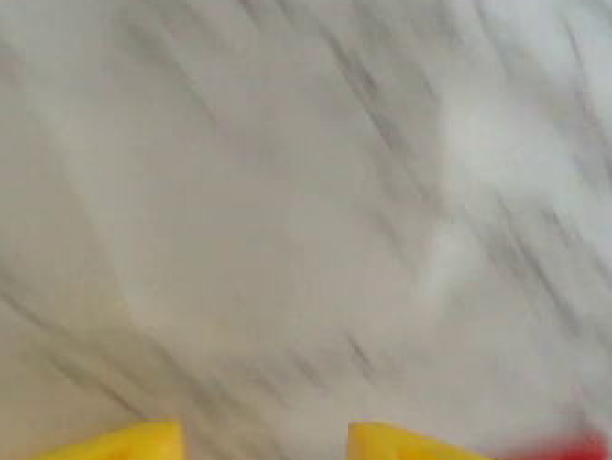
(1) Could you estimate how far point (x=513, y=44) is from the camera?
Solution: 117 mm.
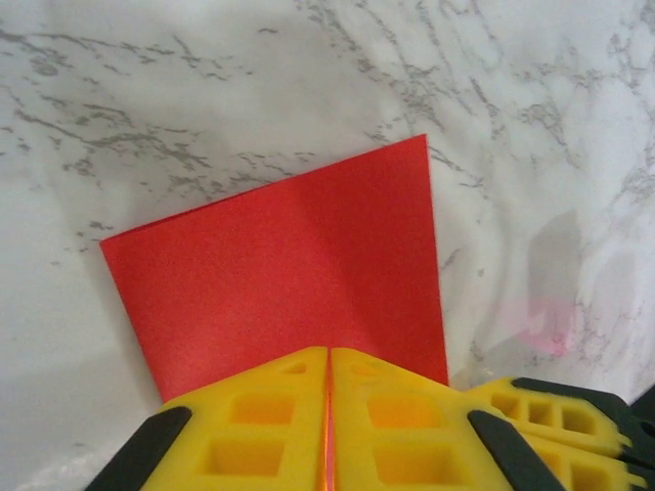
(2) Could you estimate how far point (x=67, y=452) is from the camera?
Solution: 81 mm.
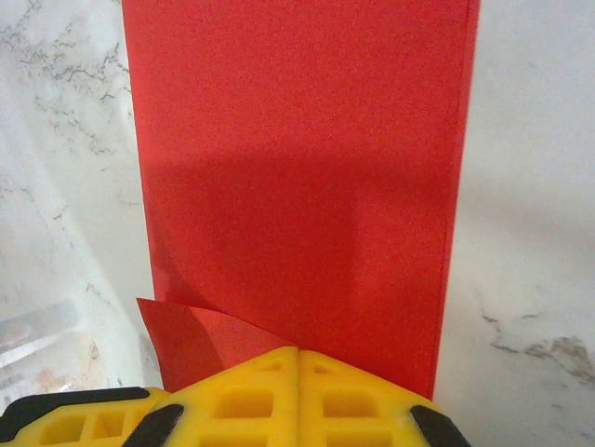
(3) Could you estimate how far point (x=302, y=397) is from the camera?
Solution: 67 mm.
